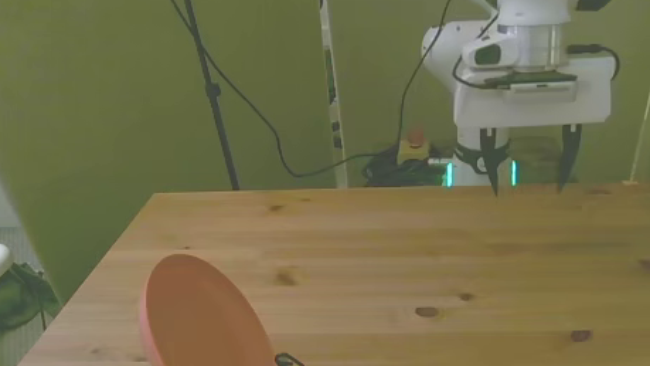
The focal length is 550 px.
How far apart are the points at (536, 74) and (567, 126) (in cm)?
8.7
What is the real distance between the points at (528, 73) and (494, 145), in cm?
10.3
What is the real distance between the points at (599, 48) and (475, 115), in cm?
16.8
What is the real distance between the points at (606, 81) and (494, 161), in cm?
16.6
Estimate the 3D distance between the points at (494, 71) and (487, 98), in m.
0.036
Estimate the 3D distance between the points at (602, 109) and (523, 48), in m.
0.134
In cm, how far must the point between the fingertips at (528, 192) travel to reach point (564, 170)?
5.6
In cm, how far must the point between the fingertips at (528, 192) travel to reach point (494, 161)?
7.1
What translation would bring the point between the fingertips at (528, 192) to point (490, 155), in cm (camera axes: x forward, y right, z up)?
-3.2, -5.8, 4.7
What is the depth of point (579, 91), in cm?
68.5
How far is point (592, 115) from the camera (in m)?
0.694
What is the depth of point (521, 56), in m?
0.645
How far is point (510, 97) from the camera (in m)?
0.690
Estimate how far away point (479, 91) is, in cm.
69.1
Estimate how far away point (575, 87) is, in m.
0.683
